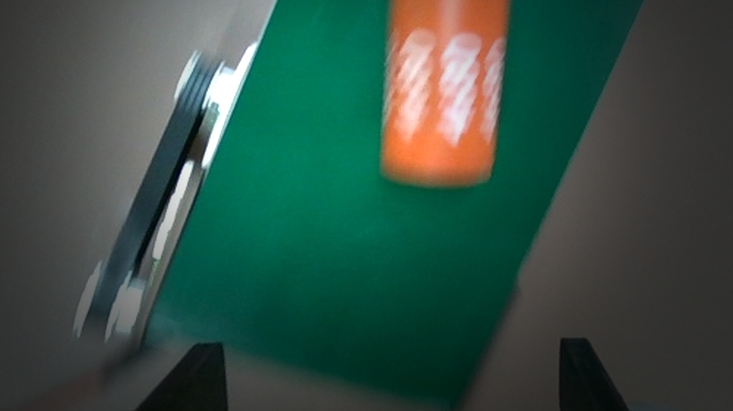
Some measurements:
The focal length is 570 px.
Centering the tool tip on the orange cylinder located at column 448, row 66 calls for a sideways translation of 1.7 cm right.
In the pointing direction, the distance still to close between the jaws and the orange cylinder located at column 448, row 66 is 7.1 cm.
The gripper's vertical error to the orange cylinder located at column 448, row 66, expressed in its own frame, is 8.6 cm up.
